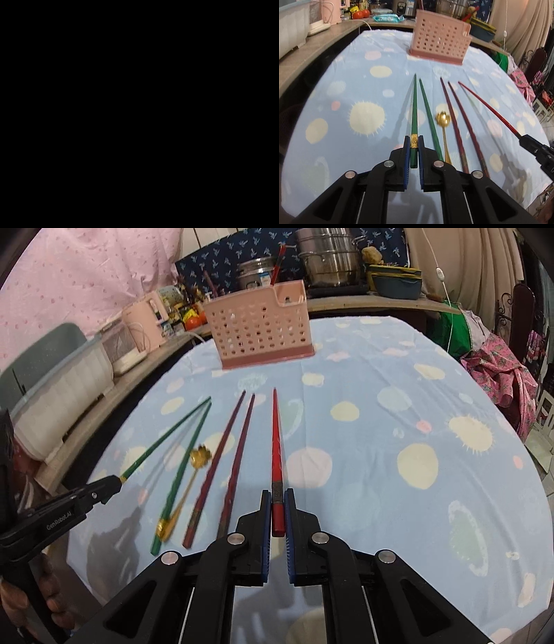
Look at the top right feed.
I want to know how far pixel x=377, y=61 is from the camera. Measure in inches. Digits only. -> 12.3
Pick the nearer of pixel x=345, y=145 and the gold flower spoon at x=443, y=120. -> pixel x=345, y=145
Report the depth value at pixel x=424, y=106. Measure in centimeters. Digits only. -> 23.8
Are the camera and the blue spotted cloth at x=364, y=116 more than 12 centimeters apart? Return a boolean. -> True
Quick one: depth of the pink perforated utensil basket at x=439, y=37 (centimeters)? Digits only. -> 31.9
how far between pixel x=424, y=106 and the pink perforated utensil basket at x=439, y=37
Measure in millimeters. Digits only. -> 227
